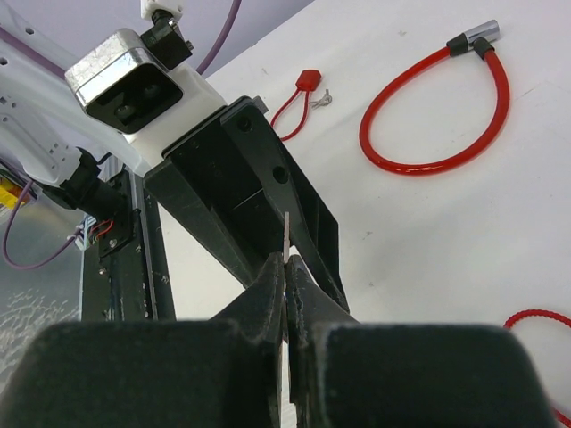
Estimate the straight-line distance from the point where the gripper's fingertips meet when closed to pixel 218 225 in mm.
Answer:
60

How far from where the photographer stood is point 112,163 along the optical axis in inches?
29.15

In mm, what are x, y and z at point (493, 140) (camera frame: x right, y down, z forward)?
(228, -86, 384)

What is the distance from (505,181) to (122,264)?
537mm

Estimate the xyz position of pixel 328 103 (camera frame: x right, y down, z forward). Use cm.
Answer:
(6.2, -17.7, 53.9)

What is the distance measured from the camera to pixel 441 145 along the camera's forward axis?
41.0cm

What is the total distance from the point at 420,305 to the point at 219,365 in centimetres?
33.0

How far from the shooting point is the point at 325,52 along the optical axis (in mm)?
618

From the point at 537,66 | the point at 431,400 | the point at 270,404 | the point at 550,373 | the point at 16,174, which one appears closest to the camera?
the point at 431,400

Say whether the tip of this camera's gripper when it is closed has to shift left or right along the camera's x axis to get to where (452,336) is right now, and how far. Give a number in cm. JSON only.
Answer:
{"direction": "right", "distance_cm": 1.7}

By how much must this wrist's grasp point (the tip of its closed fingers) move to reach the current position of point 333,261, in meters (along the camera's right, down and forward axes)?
(0.027, 0.008, 0.062)

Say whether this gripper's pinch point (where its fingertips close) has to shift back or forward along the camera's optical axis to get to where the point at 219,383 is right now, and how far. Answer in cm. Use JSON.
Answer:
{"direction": "back", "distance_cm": 11.7}

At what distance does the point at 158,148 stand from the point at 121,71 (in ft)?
0.172

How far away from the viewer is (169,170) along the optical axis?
0.615ft

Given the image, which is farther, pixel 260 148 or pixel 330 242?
pixel 330 242

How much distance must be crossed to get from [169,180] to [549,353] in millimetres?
305

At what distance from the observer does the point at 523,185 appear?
1.130ft

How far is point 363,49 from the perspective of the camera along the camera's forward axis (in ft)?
1.878

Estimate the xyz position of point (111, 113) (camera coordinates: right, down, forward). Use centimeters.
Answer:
(-8.8, -5.2, 17.3)

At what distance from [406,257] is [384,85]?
279 mm

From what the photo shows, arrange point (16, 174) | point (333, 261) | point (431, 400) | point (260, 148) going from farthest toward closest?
1. point (16, 174)
2. point (333, 261)
3. point (260, 148)
4. point (431, 400)

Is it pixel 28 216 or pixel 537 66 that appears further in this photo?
pixel 28 216

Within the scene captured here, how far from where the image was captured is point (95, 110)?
6.48 inches

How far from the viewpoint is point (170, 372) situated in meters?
0.031

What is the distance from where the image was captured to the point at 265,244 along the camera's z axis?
0.231 m

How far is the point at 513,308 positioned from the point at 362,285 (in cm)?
13.4

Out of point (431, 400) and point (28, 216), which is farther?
point (28, 216)
